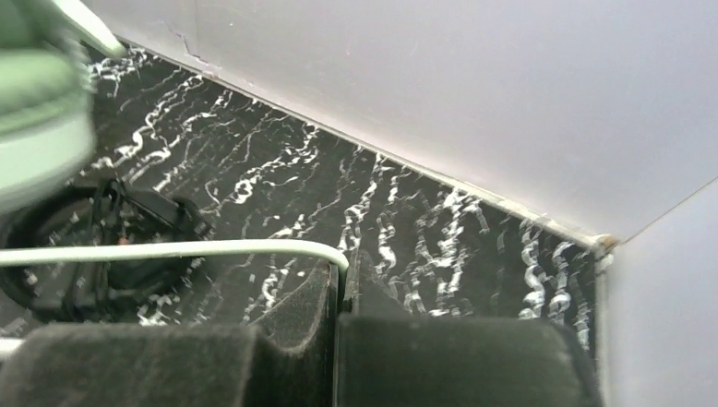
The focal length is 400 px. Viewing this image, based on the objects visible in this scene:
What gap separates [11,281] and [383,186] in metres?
0.46

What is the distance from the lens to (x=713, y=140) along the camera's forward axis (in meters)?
0.50

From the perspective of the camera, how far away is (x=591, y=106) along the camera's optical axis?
52.9 cm

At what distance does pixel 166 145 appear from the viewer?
1.901 feet

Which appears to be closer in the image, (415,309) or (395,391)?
(395,391)

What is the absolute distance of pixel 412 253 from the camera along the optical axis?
559 mm

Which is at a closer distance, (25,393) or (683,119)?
(25,393)

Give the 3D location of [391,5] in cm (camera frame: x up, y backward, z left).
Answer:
(26.2, -53.2, -4.4)

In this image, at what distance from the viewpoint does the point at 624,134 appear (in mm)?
538

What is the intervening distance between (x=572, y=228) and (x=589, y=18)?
337 mm

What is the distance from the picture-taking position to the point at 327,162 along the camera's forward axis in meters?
0.63

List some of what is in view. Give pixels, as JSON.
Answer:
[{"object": "cable", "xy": [160, 252]}]

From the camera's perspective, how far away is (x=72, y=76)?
0.15 metres

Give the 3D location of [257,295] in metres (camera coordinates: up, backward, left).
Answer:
(-0.109, -0.473, 0.119)

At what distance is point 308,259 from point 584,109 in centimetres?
42.1

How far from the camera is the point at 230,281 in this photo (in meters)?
0.48

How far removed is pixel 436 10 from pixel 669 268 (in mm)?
468

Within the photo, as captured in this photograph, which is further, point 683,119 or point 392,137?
point 392,137
